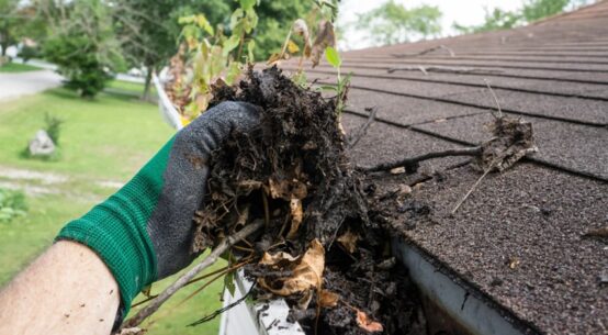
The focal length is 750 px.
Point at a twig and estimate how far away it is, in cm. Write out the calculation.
Pixel: (192, 274)
Opposite edges: (119, 332), (260, 220)
Size in the image = sqrt((260 - 119)**2 + (332 - 220)**2) = 180 px
Real size ~ 13.7 cm
Distance = focal length * real size / size in the image = 750 * 13.7 / 180 = 57.1 cm
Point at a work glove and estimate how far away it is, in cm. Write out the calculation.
Pixel: (159, 203)
Opposite edges: (111, 269), (238, 102)
Size in the image = sqrt((238 - 111)**2 + (269 - 102)**2) = 210 px
Real size ~ 16.5 cm
Distance = focal length * real size / size in the image = 750 * 16.5 / 210 = 58.9 cm
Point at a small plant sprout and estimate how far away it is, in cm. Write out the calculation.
Pixel: (340, 80)
Opposite edges: (331, 46), (340, 114)
Size in the image = sqrt((340 - 331)**2 + (114 - 46)**2) = 69 px
Real size ~ 6.8 cm
Distance = focal length * real size / size in the image = 750 * 6.8 / 69 = 73.9 cm
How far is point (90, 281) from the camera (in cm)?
54.0
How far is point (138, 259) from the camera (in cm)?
57.1
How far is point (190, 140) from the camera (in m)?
0.599
